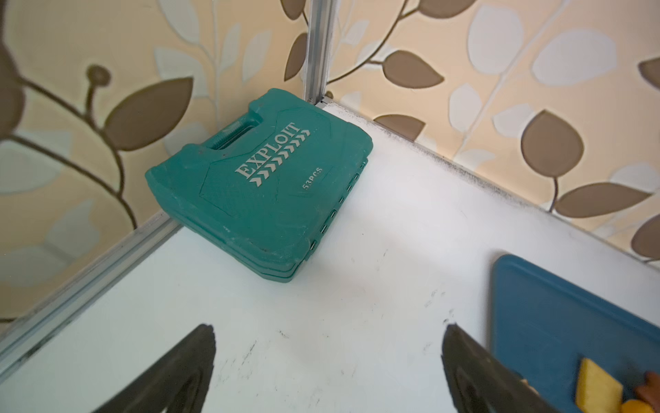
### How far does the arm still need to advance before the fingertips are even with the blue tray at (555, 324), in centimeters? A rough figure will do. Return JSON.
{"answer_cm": 12}

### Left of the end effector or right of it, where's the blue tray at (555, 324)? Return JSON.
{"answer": "right"}

